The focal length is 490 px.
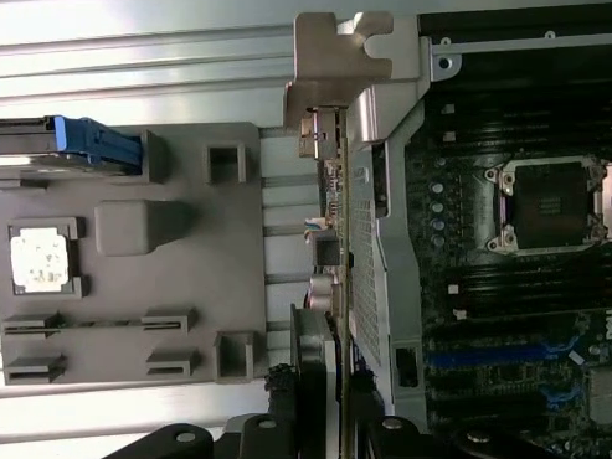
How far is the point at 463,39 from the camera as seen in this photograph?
0.231m

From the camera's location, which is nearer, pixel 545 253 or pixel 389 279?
pixel 389 279

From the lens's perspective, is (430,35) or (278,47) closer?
(430,35)

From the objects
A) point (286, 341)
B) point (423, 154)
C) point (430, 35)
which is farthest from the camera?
point (286, 341)

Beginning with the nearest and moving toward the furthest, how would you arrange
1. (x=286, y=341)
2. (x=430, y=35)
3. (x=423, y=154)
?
(x=430, y=35), (x=423, y=154), (x=286, y=341)

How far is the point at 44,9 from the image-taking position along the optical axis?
383 millimetres

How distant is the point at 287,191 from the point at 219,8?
15.5 centimetres

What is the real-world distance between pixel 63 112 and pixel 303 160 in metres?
0.197

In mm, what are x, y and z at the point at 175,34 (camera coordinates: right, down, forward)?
(-104, -155, 388)

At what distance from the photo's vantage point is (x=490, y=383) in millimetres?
398

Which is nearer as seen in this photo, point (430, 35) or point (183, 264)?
point (430, 35)

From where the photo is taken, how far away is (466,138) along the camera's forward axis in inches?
14.99

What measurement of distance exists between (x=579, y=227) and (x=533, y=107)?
10.2 centimetres

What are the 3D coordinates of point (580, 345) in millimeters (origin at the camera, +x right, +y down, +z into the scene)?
(224, 95, 400)

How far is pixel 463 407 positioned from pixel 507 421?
38 mm

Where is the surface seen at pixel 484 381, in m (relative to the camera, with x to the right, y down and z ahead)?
(0.146, 0.124, 0.398)

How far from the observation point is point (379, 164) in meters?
0.250

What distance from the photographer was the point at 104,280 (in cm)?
39.1

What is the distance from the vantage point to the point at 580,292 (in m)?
0.392

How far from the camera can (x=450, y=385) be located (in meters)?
0.396

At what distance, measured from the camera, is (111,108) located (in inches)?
15.37

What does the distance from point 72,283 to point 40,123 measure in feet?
0.582

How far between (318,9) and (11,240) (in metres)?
0.300
